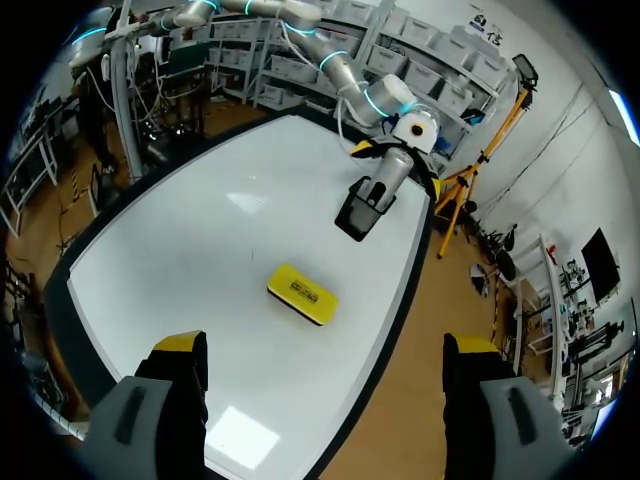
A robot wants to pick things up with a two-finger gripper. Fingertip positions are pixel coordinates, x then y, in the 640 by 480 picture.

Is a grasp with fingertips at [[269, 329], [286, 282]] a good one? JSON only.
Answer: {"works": false, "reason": "finger_hits_object"}

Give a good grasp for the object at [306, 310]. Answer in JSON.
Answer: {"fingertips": [[285, 316], [306, 274]]}

